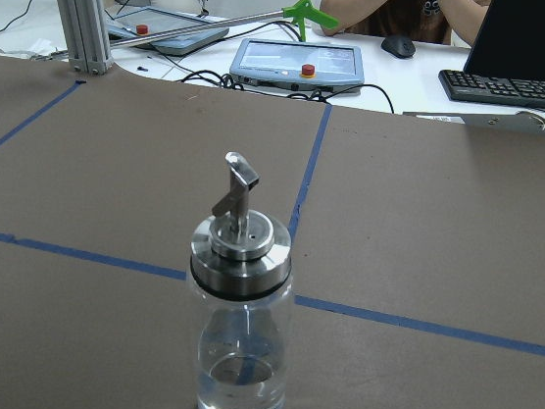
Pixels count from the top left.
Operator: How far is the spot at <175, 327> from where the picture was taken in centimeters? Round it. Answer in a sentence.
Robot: It's 38 centimeters away.
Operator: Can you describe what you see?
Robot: A clear bottle with a metal pouring spout stands on a brown table, with tablet-like devices, cables, a mouse, a keyboard and part of a person behind it.
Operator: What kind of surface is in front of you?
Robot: It is a flat brown tabletop, with a white desk behind it.
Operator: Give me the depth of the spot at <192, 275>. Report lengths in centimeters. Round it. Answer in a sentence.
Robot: The depth is 23 centimeters.
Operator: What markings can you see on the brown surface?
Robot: Blue lines that cross
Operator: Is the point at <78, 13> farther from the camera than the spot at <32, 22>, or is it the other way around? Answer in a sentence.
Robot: The spot at <32, 22> is farther.
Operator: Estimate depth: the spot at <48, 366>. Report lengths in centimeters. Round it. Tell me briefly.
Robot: 35 centimeters from the camera.
